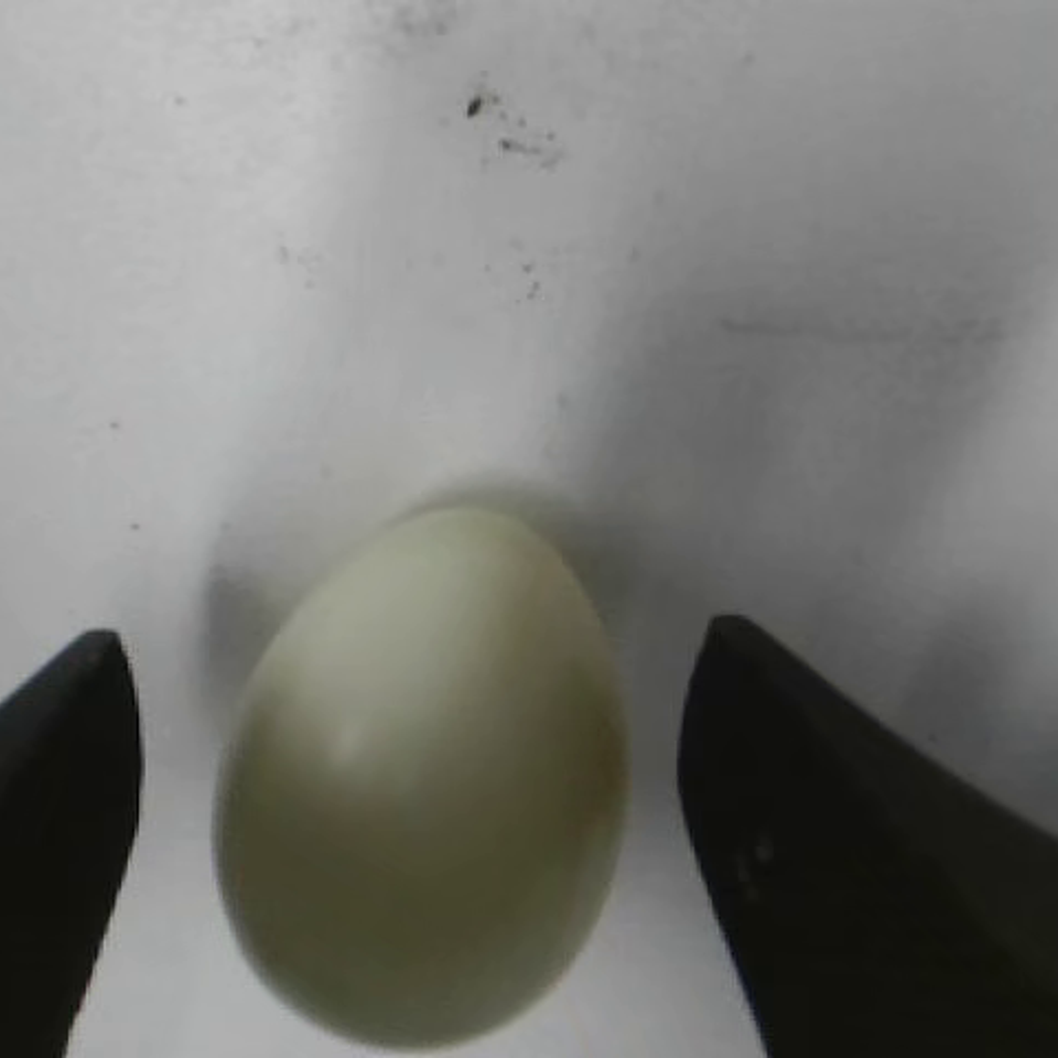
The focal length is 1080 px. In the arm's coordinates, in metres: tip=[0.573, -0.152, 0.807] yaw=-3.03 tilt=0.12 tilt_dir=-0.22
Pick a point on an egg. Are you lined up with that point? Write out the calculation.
Egg: at (422, 770)
Spot straight below the gripper: (415, 715)
Error right in the picture: about 0.002 m
Error up in the picture: about 0.004 m
Picture right, in the arm's axes = (cos(yaw), sin(yaw)) = (cos(-3.03), sin(-3.03)) = (-0.994, -0.111)
Picture up, in the arm's axes = (-sin(yaw), cos(yaw)) = (0.111, -0.994)
Move = error right * picture right + error up * picture up = 0.002 * (-0.994, -0.111) + 0.004 * (0.111, -0.994) = (-0.002, -0.004) m
Goal = tip + move = (0.573, -0.152) + (-0.002, -0.004) = (0.571, -0.156) m
Length of the move = sqrt((-0.002)^2 + (-0.004)^2) = 0.004 m
Lined up (within 0.02 m)? 0.004 < 0.02, so yes
